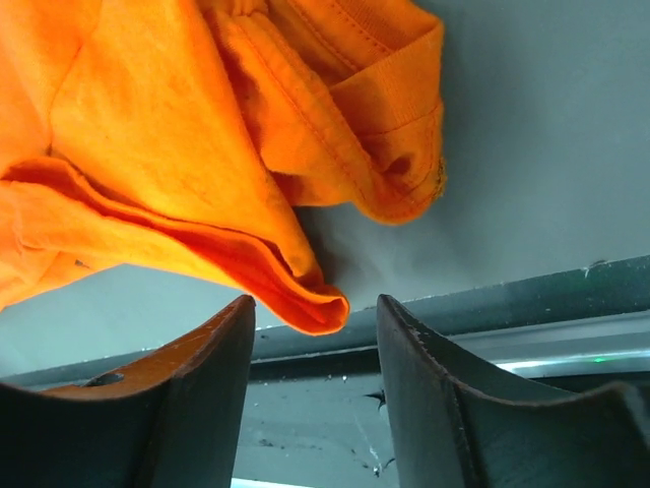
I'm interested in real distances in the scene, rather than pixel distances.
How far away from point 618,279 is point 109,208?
19.9cm

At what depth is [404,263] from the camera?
15.6 centimetres

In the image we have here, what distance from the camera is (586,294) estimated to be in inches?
6.01

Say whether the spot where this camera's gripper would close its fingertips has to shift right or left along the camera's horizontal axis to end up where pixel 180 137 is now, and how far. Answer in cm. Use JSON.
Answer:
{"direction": "left", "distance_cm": 4.2}

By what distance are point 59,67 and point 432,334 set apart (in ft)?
0.475

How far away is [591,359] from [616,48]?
11.1 cm

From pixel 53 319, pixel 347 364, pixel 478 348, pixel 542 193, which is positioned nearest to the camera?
pixel 542 193

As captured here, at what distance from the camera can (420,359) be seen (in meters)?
0.087

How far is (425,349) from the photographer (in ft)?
0.304

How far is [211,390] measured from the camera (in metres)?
0.087

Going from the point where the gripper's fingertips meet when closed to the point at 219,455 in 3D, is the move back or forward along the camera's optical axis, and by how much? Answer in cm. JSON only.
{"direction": "back", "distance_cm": 5.5}

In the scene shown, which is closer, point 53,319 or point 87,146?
point 87,146

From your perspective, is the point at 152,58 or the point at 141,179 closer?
the point at 152,58

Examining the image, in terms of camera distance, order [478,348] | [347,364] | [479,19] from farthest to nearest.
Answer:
[347,364] → [478,348] → [479,19]

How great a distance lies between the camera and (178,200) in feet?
0.497

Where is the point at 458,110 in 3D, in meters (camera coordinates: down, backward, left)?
(-0.040, -0.115, -0.039)

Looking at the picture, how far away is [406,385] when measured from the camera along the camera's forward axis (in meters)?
0.095

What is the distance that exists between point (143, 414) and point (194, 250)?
113 millimetres

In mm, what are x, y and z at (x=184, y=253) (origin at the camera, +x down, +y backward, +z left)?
(3, -175, 62)

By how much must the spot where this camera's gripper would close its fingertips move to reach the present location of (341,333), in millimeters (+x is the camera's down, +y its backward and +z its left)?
(28, -72, -13)

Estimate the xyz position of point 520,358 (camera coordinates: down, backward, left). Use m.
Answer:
(0.046, -0.166, -0.082)

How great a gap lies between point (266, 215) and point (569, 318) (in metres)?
0.131

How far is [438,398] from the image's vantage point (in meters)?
0.070

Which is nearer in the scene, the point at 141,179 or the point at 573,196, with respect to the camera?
the point at 573,196

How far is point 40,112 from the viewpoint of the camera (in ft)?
0.485

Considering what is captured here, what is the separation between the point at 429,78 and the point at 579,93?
0.039 m

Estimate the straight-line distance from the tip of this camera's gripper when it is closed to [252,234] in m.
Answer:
0.038
